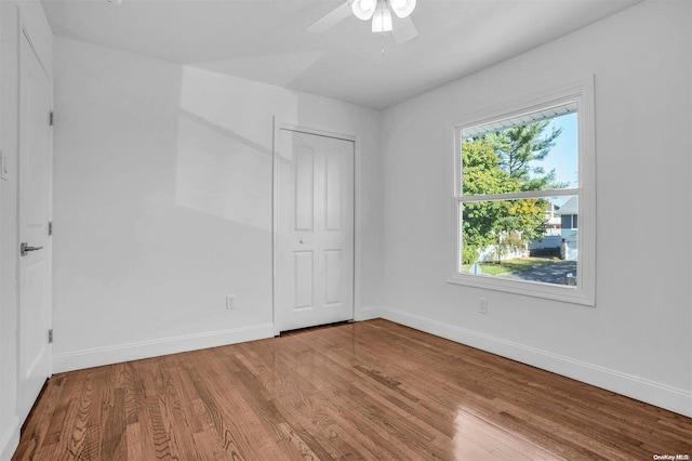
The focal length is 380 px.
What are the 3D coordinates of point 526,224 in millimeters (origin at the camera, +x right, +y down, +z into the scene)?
(1477, -49, 3111)

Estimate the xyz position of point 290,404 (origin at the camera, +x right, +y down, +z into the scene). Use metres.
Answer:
(-0.34, 1.05, 2.29)

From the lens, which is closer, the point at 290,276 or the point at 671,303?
the point at 671,303

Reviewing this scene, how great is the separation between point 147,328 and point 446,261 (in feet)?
8.89

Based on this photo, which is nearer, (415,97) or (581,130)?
(581,130)

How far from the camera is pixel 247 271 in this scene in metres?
3.59

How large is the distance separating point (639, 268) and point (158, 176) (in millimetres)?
3567

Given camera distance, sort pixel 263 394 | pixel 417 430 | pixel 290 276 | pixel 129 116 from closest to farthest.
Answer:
pixel 417 430, pixel 263 394, pixel 129 116, pixel 290 276

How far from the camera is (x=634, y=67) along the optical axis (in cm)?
241

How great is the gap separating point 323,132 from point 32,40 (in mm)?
2479

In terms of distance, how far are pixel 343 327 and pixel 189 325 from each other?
1.57 m

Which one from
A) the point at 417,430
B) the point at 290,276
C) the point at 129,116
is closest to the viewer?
the point at 417,430

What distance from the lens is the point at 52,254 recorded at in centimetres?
274

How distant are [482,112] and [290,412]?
2842 millimetres

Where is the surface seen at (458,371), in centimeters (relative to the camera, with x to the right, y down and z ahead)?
(84, 105, 282)

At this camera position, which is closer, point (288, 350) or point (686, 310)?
point (686, 310)

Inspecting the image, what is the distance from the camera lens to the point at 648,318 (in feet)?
7.71

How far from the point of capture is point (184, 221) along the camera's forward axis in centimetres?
328

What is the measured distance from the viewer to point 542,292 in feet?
9.54

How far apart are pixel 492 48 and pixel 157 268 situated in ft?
10.5

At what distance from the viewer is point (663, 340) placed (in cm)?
228

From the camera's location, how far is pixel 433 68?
3311 millimetres

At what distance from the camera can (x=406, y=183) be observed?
417cm
